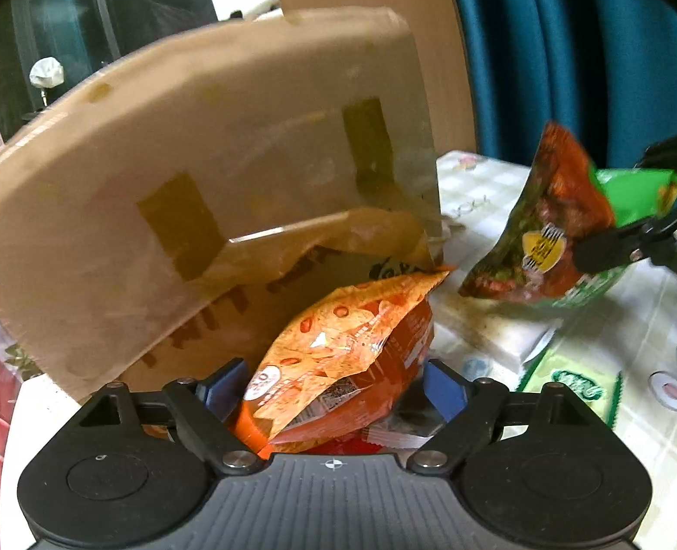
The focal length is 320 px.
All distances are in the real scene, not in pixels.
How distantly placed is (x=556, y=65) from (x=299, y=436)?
2.073ft

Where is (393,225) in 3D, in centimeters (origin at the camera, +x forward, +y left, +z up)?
(14.6, -2.5, 2.3)

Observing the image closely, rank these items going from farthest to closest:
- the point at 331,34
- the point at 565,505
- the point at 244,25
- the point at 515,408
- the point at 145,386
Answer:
the point at 145,386, the point at 331,34, the point at 244,25, the point at 515,408, the point at 565,505

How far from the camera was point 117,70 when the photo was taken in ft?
0.300

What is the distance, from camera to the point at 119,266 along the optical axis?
5.13 inches

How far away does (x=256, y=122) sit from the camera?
138 mm

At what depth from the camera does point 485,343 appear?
0.213 meters

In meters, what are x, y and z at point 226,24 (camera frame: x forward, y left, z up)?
(0.108, 0.051, 0.116)

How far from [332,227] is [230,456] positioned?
10.1 cm

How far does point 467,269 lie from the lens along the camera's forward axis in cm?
29.9

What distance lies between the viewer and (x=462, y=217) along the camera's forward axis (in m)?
0.372

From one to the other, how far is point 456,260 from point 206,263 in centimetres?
24.4

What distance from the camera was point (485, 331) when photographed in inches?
8.48

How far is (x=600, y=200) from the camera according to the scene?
115 mm

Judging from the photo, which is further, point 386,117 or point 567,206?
point 386,117

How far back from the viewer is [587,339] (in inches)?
7.53

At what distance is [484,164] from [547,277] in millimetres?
408

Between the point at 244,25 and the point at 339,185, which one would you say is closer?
the point at 244,25

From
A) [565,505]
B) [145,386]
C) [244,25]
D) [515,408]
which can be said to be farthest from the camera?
[145,386]

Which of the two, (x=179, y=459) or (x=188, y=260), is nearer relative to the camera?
(x=179, y=459)

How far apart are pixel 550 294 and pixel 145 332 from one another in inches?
9.02

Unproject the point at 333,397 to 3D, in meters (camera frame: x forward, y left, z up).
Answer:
(0.122, 0.002, -0.049)

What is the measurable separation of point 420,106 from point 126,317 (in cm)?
21.7
